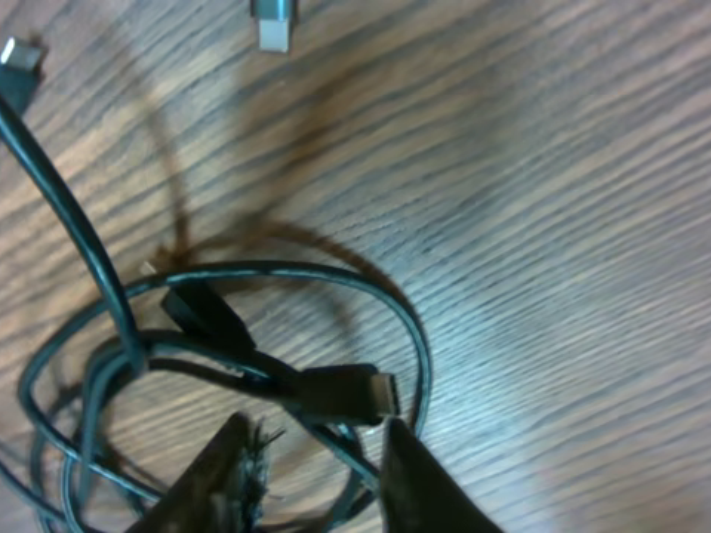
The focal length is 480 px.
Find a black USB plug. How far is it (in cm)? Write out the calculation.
Location: (348, 397)
Endpoints: (345, 366), (345, 424)
Apparent size = 424 - 366 = 58 px
Real size ≈ 1.2 cm
Depth = focal length × real size / apparent size = 480 × 1.2 / 58 = 9.9 cm
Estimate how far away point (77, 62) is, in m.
0.126
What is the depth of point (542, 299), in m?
0.155
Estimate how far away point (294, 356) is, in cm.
17.0
